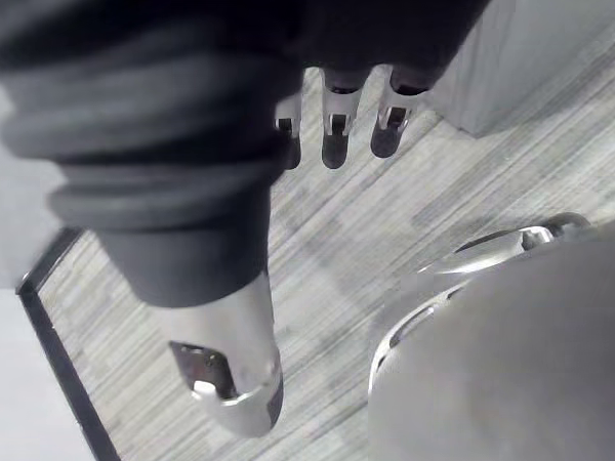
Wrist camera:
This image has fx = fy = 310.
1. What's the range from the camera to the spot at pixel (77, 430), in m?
~0.82 m
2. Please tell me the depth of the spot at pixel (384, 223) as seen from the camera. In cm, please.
~60 cm
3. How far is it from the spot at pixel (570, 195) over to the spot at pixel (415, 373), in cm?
~47 cm
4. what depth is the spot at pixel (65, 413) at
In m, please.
~0.83 m
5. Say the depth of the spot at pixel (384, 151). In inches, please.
~7 in
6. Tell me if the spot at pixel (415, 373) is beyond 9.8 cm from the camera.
yes
